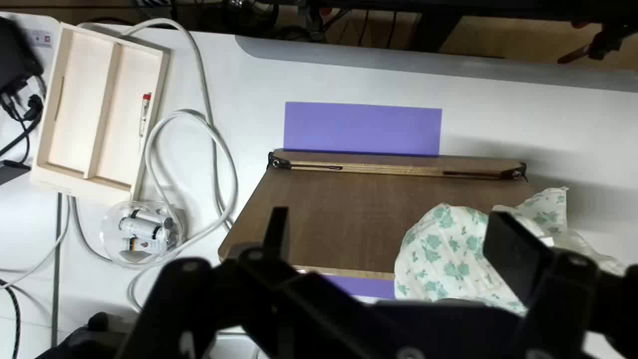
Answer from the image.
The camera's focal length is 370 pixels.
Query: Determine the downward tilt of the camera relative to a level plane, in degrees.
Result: 81°
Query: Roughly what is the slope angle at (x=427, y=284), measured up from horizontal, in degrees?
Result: 20°
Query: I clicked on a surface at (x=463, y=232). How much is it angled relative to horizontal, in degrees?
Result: 10°
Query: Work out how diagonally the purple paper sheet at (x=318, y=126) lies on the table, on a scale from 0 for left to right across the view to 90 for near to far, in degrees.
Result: 2°
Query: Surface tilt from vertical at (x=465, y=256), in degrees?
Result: 65°
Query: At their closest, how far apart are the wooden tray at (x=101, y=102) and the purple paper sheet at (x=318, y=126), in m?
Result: 0.216 m
